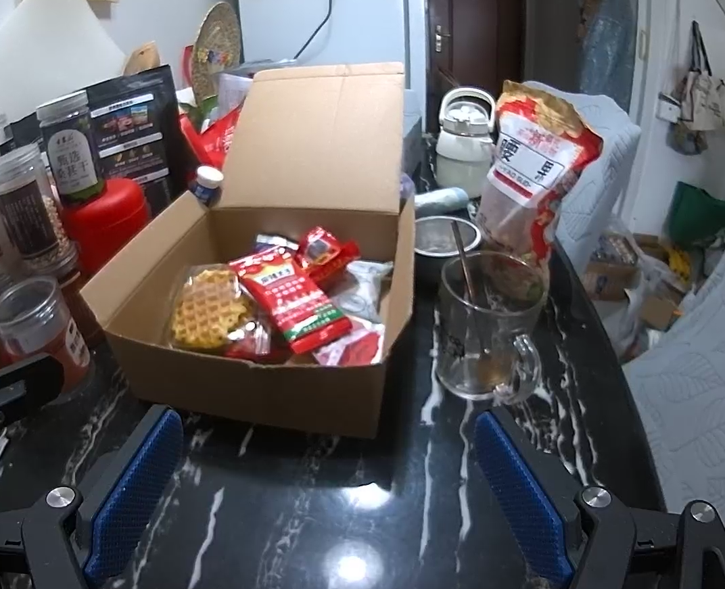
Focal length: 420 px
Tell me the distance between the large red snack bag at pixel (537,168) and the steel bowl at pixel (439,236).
17.0 centimeters.
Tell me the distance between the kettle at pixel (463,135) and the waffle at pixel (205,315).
50.2 centimeters.
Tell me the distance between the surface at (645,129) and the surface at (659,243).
64.8 centimeters.
